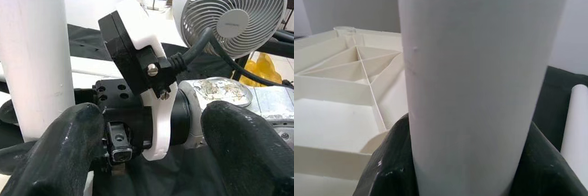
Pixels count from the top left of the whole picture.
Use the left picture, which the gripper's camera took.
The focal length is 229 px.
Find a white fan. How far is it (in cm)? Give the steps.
Pixel: (231, 16)
Edges: (173, 12), (284, 12)
Apparent span = 284 - 173 = 111 px
Physical span ~ 24.9 cm
Distance = focal length * physical span / apparent span = 229 * 24.9 / 111 = 51.4 cm
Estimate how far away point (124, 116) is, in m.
0.154
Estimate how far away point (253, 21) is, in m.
0.535
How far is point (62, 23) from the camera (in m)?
0.130
